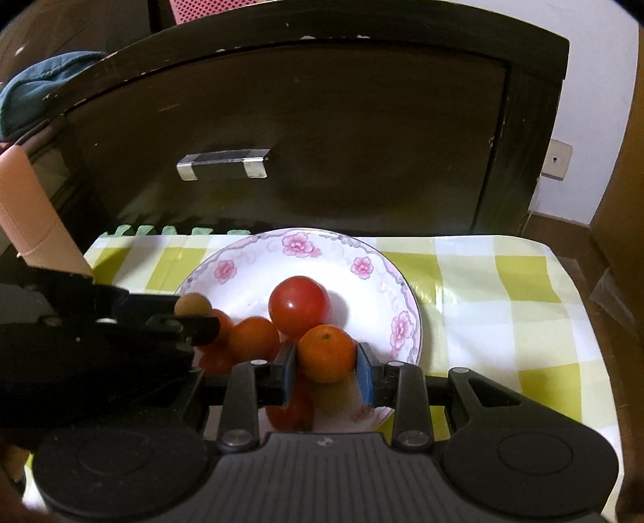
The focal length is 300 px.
[request] From this vantage point, how far off is the spot at pixel (102, 380) in mm? Answer in a sentence.
[reply] The camera's distance to the spot at pixel (102, 380) comes out to 63 millimeters.
[request] Now find how far the spot at pixel (430, 185) is from the spot at pixel (102, 380). [mm] Answer in a sentence.
[reply] A string stretched from the spot at pixel (102, 380) to the spot at pixel (430, 185) would measure 247 millimeters.
[request] How far back from the lens is the spot at pixel (349, 23) in mm? Answer in a sentence.
[reply] From where the picture was taken, the spot at pixel (349, 23) is about 145 millimeters away.
[request] The spot at pixel (176, 208) vs the spot at pixel (352, 464): how much deeper into the scene is the first in mm? Answer in a sentence.
[reply] Relative to the camera, the spot at pixel (176, 208) is deeper than the spot at pixel (352, 464) by 253 millimeters.
[request] Which sits in front relative to the camera, the spot at pixel (398, 473) or the spot at pixel (430, 185)? Answer in a sentence.
[reply] Of the spot at pixel (398, 473) and the spot at pixel (430, 185), the one in front from the camera's view is the spot at pixel (398, 473).
[request] Guess how far the spot at pixel (453, 243) is from the lens. [mm] Answer in a sentence.
[reply] The z-distance from the camera to the spot at pixel (453, 243) is 256 millimeters.
[request] how far the spot at pixel (453, 243) from the spot at pixel (349, 23)
[mm] Answer in a sentence.
[reply] The distance from the spot at pixel (453, 243) to the spot at pixel (349, 23) is 204 millimeters.
